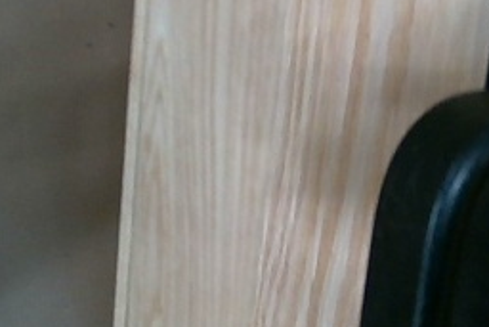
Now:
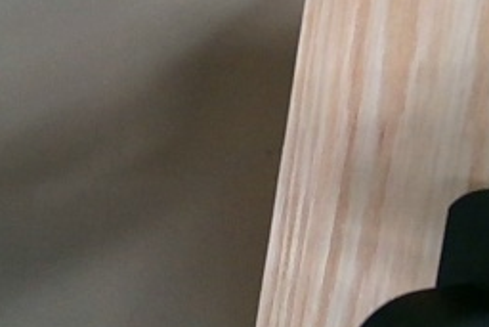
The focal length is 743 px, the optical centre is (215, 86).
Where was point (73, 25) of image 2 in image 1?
out of view
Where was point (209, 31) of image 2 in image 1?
out of view
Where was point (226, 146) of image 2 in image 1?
[30, 44]
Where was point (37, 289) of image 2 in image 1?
out of view
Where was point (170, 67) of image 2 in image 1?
out of view
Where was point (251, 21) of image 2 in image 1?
out of view
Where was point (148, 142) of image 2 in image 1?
out of view
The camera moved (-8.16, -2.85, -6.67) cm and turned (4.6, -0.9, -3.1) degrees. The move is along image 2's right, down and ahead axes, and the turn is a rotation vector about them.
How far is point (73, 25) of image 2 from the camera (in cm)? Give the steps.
Match in image 1: out of view, so can't triangulate
Depth by eye ≈ 34.2 cm
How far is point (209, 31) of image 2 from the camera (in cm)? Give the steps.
Match in image 1: out of view, so can't triangulate
Depth by eye ≈ 37.5 cm
